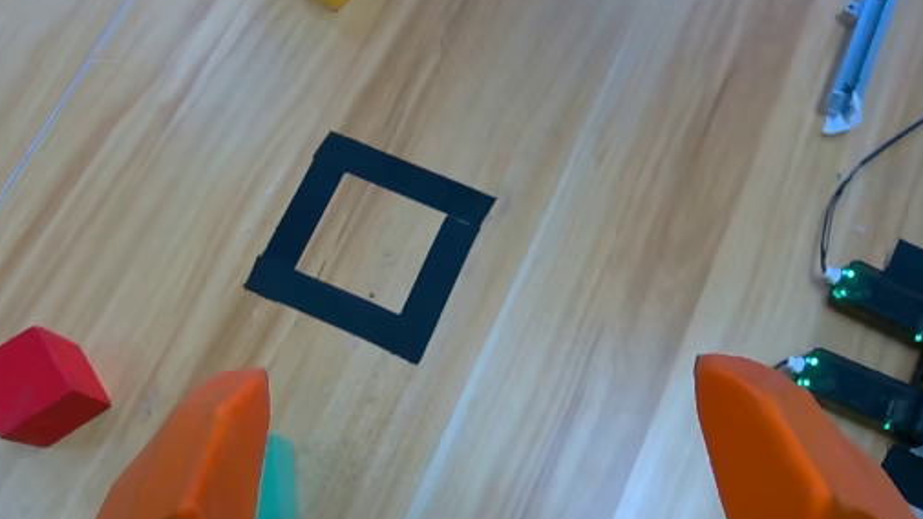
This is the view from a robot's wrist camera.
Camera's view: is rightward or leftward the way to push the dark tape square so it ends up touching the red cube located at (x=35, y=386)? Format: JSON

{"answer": "leftward"}

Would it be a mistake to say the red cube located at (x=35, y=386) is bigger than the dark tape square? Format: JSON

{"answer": "yes"}

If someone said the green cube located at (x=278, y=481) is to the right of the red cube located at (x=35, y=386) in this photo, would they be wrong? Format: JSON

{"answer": "no"}

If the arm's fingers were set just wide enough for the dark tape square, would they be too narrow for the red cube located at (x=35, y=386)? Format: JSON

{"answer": "no"}

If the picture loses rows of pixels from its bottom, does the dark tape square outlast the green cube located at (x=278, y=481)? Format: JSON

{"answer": "yes"}

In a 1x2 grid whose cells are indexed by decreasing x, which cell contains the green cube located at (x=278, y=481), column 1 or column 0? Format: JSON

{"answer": "column 1"}

